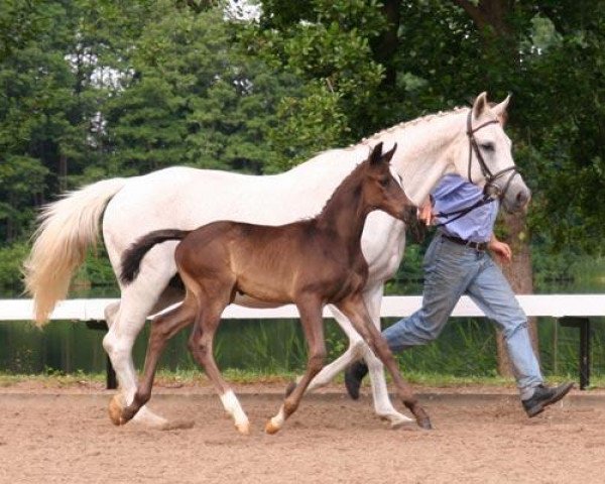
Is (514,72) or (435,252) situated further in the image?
(514,72)

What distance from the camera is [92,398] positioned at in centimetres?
1127

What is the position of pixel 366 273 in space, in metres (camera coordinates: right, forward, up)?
(0.39, 9.13, -0.19)

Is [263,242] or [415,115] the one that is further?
[415,115]

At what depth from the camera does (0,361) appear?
18.2 metres

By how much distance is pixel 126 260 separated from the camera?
9.62 metres

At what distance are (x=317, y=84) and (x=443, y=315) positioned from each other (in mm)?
2715

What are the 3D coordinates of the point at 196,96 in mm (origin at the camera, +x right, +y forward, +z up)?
(-4620, 64750, 6328)

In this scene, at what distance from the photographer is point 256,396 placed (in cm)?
1123

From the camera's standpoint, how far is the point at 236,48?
1352 centimetres

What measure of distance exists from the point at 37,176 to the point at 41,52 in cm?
546

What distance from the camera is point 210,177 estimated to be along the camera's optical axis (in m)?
10.0

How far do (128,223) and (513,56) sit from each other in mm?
4290

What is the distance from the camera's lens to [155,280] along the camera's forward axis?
32.3ft

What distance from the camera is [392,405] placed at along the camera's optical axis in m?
10.4

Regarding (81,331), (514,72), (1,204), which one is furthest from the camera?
(1,204)

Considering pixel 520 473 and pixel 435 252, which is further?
pixel 435 252

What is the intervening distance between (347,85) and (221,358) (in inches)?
265

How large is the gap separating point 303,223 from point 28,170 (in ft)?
175

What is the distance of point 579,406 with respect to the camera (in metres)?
10.7

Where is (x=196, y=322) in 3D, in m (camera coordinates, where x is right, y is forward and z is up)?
(-0.66, 9.30, -0.50)

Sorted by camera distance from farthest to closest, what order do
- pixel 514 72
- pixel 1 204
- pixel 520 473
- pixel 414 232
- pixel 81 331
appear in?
pixel 1 204
pixel 81 331
pixel 514 72
pixel 414 232
pixel 520 473

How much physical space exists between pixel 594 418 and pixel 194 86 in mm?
57096
